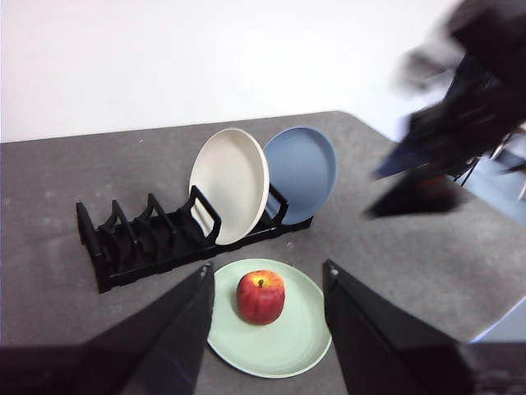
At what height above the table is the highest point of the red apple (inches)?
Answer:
Approximately 2.4 inches.
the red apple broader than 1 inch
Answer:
Yes.
